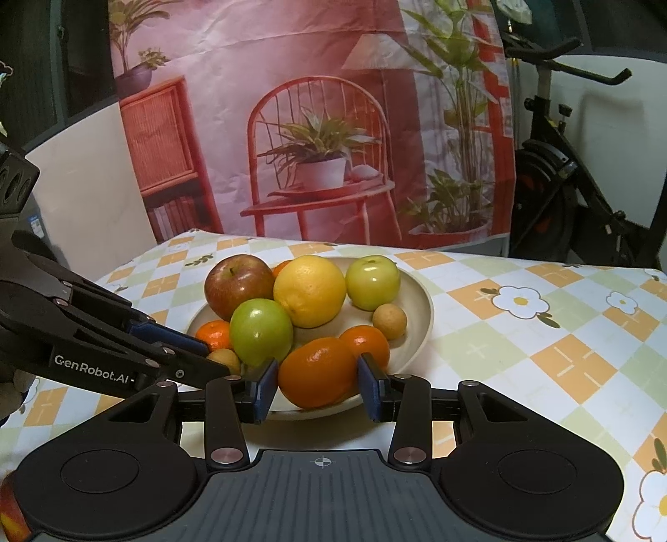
Question: Estimate the distance between the camera and the point at 152,278. Report lengths in cm. A rough figure will do. Reply in plain English.
Answer: Close to 44 cm.

Question: From this vantage point, how far off is the point at 146,163 (cm)? A rough figure will do. Reply in plain English.
Answer: It's about 72 cm away.

Question: From this vantage point, how far off is the point at 114,94 (cm)? A rough figure will do. Reply in plain English.
Answer: 86 cm, roughly.

Question: How far back is the point at 367,128 relative to the point at 477,296, as seen by the camera (cm)? A rough figure will do. Reply in plain English.
Answer: Looks like 54 cm.

Question: Tell me the distance between the camera and the point at 500,114. Report lengths in cm. A rough figure will do. Reply in plain English.
Answer: Looks like 82 cm.

Question: What's the camera depth reading for the point at 184,207 (cm)? A rough figure will do. Reply in plain English.
Answer: Around 81 cm.

Question: how far is the point at 477,296 from the point at 146,163 in real life
Report lengths in cm. A rough figure will do. Reply in plain English.
Answer: ~86 cm

